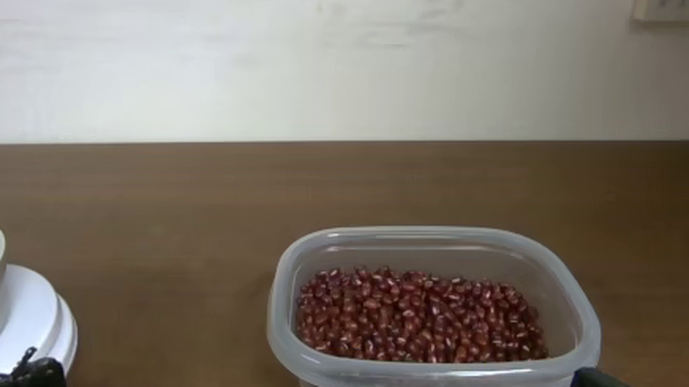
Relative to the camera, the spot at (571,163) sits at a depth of 57.5 cm.
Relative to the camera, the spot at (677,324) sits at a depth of 35.7 cm.
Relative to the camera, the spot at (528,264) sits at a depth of 30.4 cm.
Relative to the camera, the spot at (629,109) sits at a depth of 60.9 cm.
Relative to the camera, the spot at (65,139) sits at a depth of 61.9 cm.
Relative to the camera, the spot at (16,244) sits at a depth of 42.8 cm.
